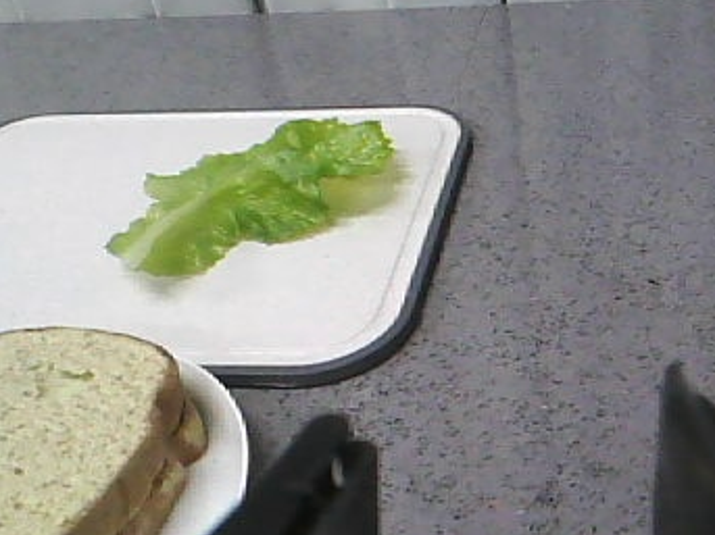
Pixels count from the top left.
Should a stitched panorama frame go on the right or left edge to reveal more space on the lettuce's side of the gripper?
left

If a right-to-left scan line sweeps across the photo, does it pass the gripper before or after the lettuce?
before

